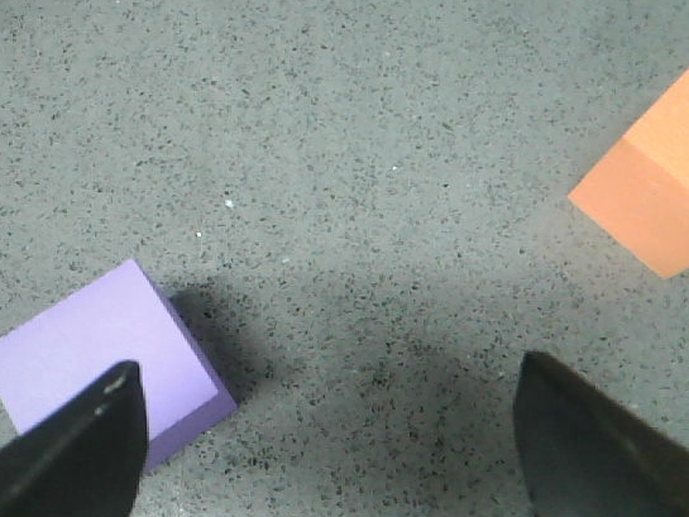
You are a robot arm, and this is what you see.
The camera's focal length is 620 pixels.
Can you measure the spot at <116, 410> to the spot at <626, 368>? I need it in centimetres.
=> 25.0 centimetres.
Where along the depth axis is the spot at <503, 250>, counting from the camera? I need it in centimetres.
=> 30.1 centimetres.
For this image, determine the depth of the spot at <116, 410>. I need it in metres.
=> 0.099 metres.
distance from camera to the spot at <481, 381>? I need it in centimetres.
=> 28.2 centimetres.
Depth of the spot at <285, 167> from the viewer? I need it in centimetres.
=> 30.8 centimetres.
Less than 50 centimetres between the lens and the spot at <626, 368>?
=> Yes.
